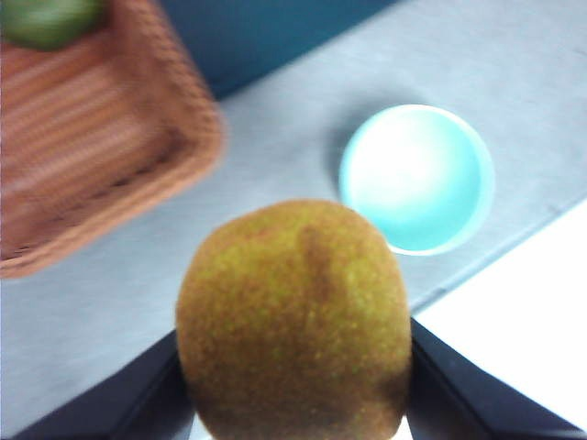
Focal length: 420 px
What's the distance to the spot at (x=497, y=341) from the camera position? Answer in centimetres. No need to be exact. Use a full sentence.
The depth of the spot at (x=497, y=341) is 40 centimetres.

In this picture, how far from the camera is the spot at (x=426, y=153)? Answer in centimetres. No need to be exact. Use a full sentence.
The range from the camera to the spot at (x=426, y=153) is 39 centimetres.

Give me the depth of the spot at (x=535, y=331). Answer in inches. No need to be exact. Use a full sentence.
The depth of the spot at (x=535, y=331) is 16 inches.

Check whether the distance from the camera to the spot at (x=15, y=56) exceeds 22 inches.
no

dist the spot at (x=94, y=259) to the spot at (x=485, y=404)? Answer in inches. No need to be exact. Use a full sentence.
Measured point to point, the spot at (x=94, y=259) and the spot at (x=485, y=404) are 14 inches apart.

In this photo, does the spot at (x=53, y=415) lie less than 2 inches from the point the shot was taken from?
no

